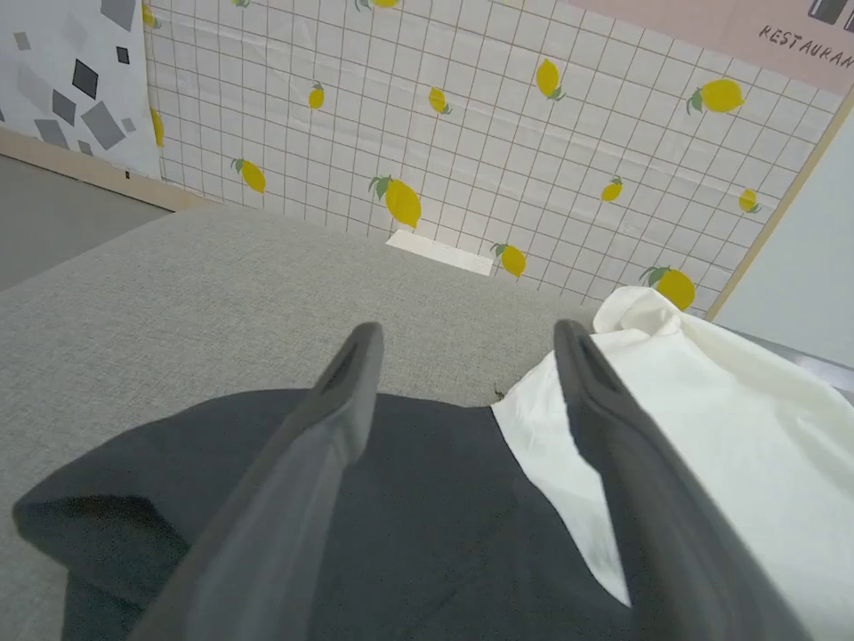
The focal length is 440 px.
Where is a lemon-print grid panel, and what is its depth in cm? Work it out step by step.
Position in the image: (506, 133)
Edges: (146, 33), (775, 206)
Size in the image = √((775 - 146)² + (206 - 33)²) = 652 px
Physical size ≈ 117.0 cm
Distance from the camera = focal length · physical size / size in the image = 440 · 117.0 / 652 = 79.0 cm
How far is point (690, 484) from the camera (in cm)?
6.6
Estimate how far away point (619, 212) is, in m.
0.79
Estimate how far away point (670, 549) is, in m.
0.06
